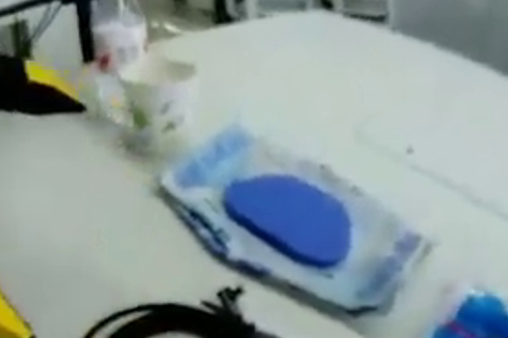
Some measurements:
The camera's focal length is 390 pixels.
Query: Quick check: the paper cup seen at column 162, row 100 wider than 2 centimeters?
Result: yes
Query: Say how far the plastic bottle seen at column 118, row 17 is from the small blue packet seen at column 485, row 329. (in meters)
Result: 0.424 meters
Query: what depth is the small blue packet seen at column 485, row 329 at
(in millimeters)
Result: 199 millimeters
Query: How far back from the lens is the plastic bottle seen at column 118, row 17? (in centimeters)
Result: 36.3 centimeters
